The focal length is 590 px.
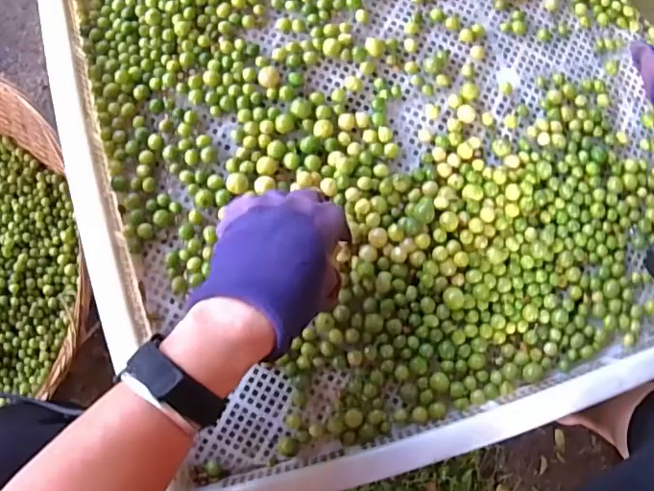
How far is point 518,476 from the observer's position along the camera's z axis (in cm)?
78.1

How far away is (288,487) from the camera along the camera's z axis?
43.3 cm

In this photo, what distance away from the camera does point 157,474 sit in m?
0.324

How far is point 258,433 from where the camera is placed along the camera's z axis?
0.469m

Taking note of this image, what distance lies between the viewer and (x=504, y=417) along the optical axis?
1.463ft

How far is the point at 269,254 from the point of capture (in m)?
0.370

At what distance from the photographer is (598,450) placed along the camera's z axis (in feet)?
2.584
